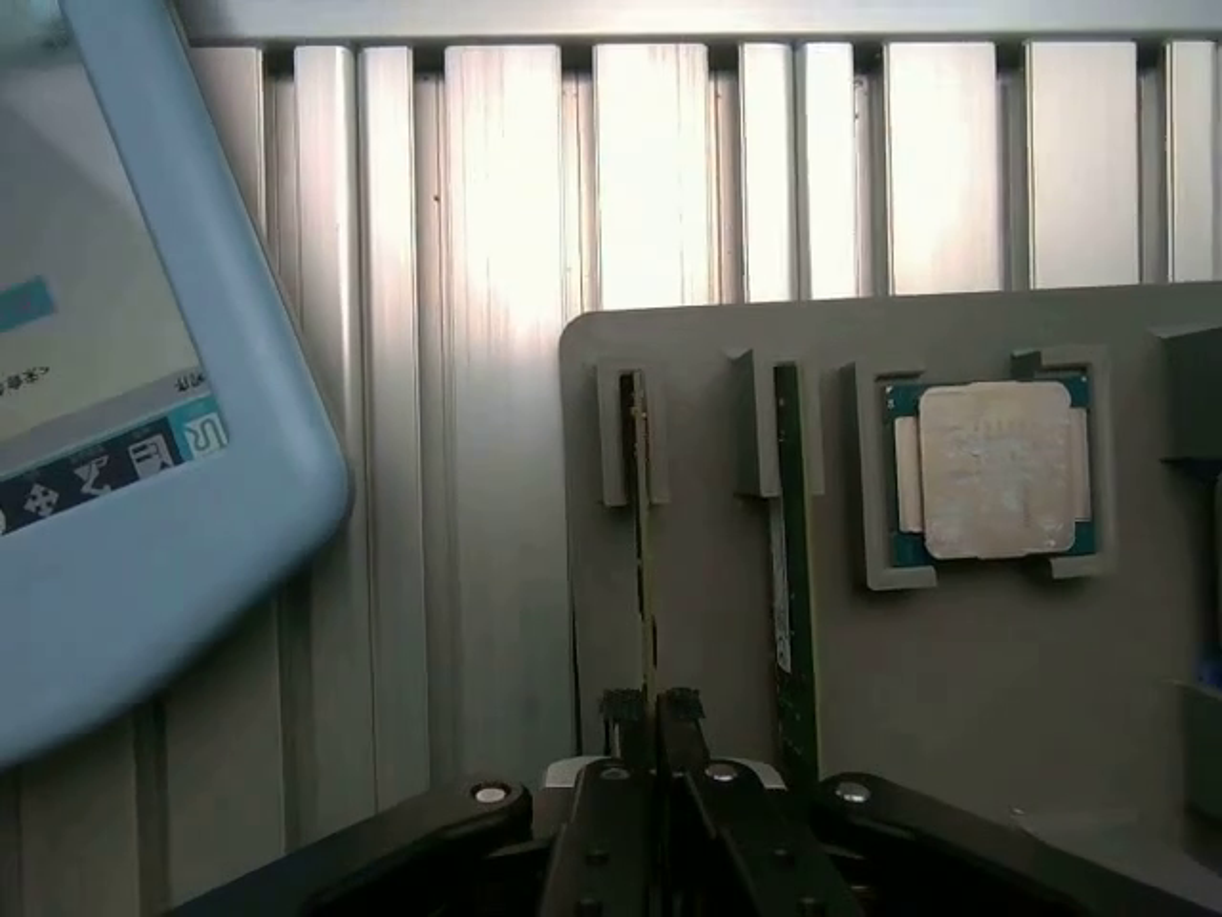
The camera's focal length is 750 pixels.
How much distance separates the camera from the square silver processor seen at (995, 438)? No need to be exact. 18 centimetres
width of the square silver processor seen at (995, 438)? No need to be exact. 4 centimetres
